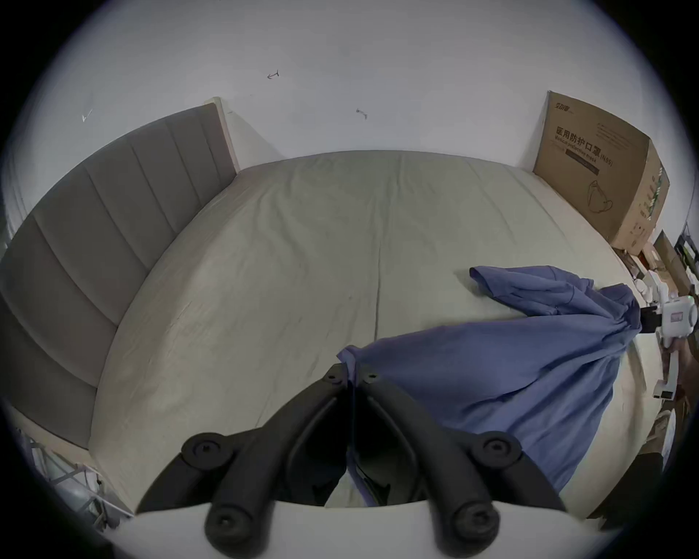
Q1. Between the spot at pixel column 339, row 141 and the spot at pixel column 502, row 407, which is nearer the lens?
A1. It looks like the spot at pixel column 502, row 407 is nearer.

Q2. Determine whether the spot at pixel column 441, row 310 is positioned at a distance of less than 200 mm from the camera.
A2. no

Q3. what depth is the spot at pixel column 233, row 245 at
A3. Estimated at 384 mm.

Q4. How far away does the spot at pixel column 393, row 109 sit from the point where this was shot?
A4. I'd say 630 mm.

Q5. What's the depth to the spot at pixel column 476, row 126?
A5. Its depth is about 627 mm.

